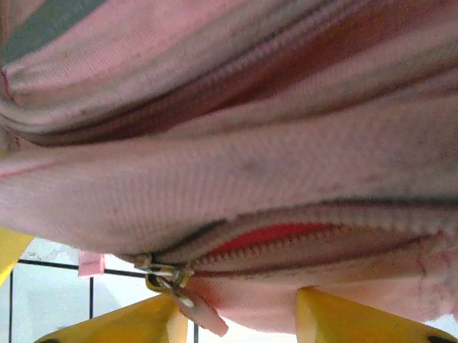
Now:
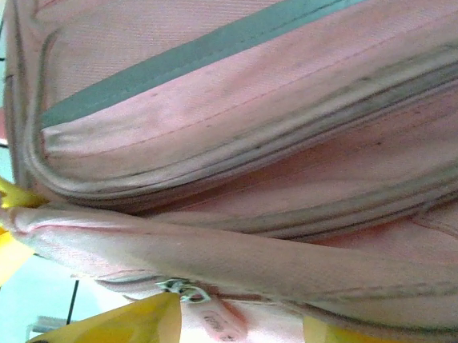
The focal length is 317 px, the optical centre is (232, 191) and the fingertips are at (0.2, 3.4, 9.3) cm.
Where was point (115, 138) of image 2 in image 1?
[100, 57]
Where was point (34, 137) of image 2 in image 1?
out of view
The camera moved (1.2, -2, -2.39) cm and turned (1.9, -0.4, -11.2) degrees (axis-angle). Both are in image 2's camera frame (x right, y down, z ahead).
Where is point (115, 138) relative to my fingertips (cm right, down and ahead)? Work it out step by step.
In image 1: (100, 57)
Lens distortion: small
With the camera's turn undone = (100, 57) rotated by (-1.9, 0.4, 11.2) degrees = (131, 47)
Disparity in y = 47 − 138 = -91 px
Pixels from centre = 47 − 191 = -144 px
Depth = (focal length × move down − pixels from centre × move ahead) ÷ disparity = (317 × (-2) − (-144) × (-2.39)) ÷ (-91) = (-634 − 344.16) ÷ (-91) = -978.16 ÷ (-91) = 10.7 cm
Right of the camera = (x − centre x) × depth ÷ focal length = (115 − 232) × 10.7 ÷ 317 = -3.9 cm
Down from the camera = (y − centre y) × depth ÷ focal length = (138 − 191) × 10.7 ÷ 317 = -1.8 cm
Offset = (right, down, depth) − fingertips = (-3.9, -1.8, 10.7) − (0.2, 3.4, 9.3) = (-4.1, -5.2, 1.4) cm
If I closed now, would that point be between the fingertips? no
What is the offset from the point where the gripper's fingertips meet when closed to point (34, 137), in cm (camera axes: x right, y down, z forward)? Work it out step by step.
In image 1: out of view, so can't triangulate
Depth ≈ 12.1 cm
Right of the camera = (x − centre x) × depth ÷ focal length = (34 − 232) × 12.1 ÷ 317 = -7.6 cm
Down from the camera = (y − centre y) × depth ÷ focal length = (137 − 191) × 12.1 ÷ 317 = -2.1 cm
Offset = (right, down, depth) − fingertips = (-7.6, -2.1, 12.1) − (0.2, 3.4, 9.3) = (-7.8, -5.5, 2.8) cm
If I closed now, would that point be between the fingertips? no
